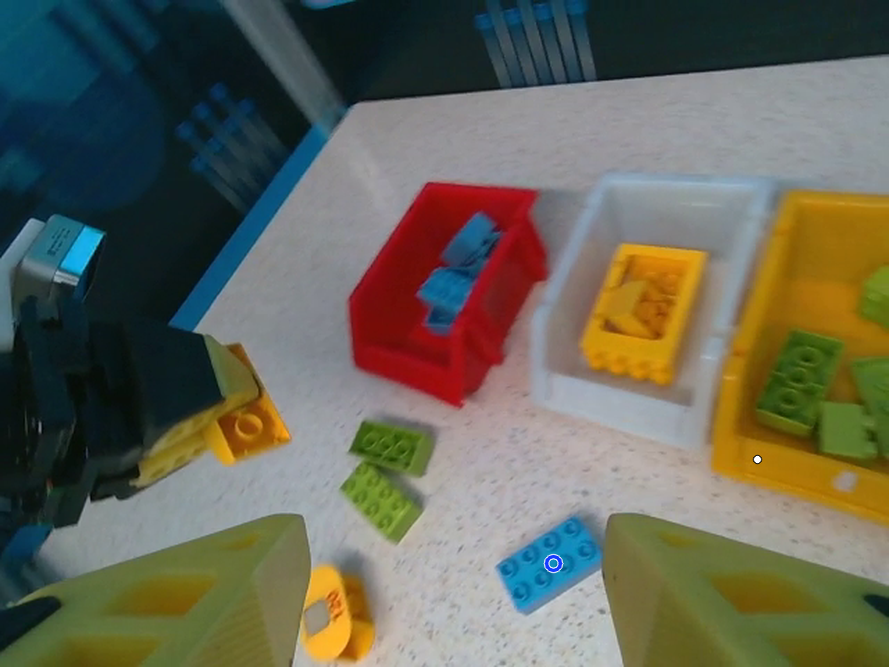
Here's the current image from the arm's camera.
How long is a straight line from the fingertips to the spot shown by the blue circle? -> Straight-line range from the fingertips to the spot shown by the blue circle: 27.7 cm.
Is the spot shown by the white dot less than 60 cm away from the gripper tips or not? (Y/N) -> Y
